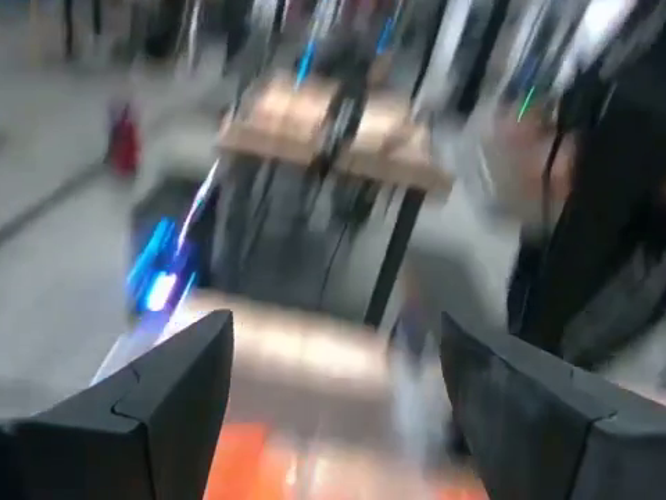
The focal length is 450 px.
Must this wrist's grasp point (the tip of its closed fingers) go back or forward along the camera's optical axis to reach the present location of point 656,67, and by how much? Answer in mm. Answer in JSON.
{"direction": "forward", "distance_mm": 233}

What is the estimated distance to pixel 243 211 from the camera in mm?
1655

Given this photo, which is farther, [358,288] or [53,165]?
[53,165]

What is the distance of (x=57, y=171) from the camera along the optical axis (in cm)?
263.9

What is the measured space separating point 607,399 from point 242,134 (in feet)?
4.503

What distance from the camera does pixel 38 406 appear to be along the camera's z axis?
1329mm

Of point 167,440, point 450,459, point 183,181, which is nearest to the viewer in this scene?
point 167,440

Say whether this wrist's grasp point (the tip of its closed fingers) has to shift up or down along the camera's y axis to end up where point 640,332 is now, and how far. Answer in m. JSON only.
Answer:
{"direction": "down", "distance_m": 0.053}

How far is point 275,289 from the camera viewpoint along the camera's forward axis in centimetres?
196.9

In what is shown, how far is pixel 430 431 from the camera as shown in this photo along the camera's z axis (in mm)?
515

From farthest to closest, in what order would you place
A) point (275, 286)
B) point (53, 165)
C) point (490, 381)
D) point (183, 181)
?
point (53, 165)
point (275, 286)
point (183, 181)
point (490, 381)

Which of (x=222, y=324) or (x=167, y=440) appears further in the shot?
(x=222, y=324)

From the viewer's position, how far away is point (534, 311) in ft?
1.404

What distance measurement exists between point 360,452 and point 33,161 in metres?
3.006

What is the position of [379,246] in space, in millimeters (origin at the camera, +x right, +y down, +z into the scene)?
(248, -18, 2486)

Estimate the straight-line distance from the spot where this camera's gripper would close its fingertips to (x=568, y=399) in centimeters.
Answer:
5.4

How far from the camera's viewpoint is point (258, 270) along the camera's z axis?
205.4 cm

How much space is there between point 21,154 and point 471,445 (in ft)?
11.073

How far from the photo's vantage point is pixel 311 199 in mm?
2561

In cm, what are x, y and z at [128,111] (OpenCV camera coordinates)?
(-128.2, -86.4, 271.9)

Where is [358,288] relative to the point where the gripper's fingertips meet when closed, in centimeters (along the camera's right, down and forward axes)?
(11.4, 15.9, 201.4)

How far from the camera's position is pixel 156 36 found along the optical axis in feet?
14.576

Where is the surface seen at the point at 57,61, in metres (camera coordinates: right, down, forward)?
(-2.869, -1.961, 4.455)

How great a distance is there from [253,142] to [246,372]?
948 mm

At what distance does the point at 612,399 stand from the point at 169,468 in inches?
2.55

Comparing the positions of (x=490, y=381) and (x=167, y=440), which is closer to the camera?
(x=167, y=440)

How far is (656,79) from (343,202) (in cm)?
227.5
